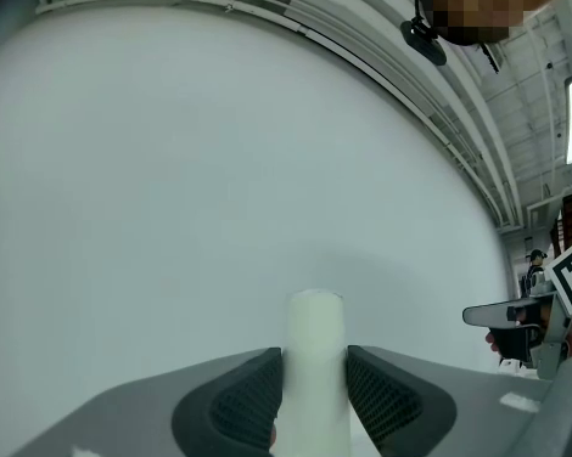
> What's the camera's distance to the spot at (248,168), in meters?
0.400 m.
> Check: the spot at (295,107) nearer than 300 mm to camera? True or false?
False.
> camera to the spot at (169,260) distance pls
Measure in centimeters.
28.0 cm.
